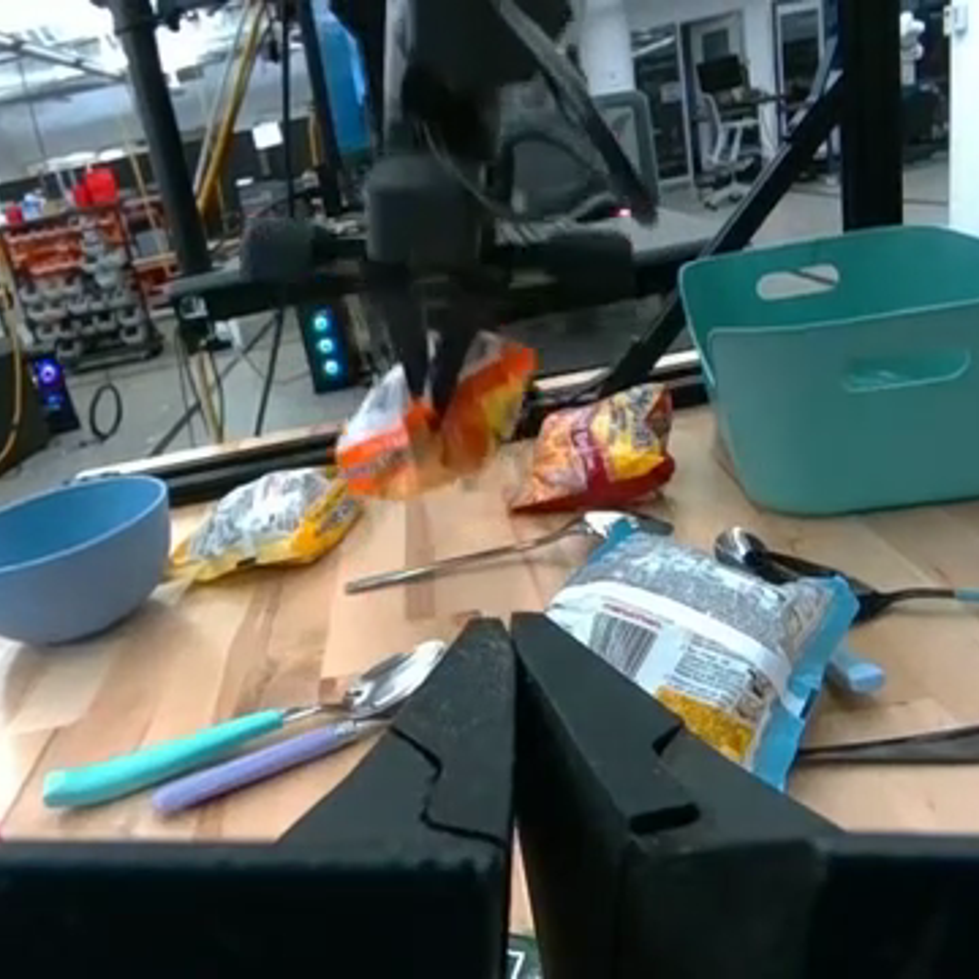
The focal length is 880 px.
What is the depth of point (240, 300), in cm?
117.9
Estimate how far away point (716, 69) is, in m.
4.37
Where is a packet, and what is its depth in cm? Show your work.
Pixel: (284, 518)
Edge pixels: (188, 536), (356, 504)
Span in pixels = sqrt((356 - 188)^2 + (536 - 504)^2) = 171 px
Real span ≈ 11.8 cm
Depth = focal length * real span / span in pixels = 880 * 11.8 / 171 = 60.7 cm
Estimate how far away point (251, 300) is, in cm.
118.4
